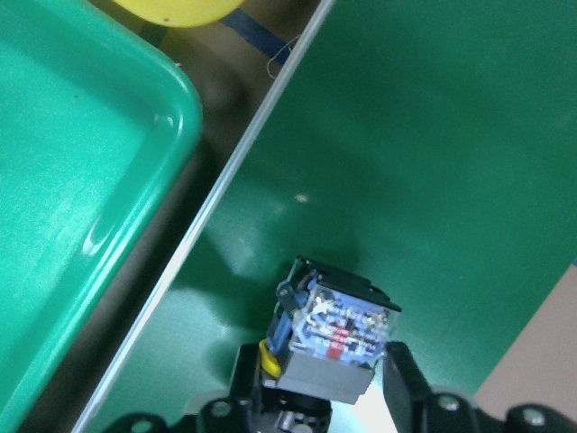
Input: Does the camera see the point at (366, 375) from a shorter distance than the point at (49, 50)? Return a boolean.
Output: True
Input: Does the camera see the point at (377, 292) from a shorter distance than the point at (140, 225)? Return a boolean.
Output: True
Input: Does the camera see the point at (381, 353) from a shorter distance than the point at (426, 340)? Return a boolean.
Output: True
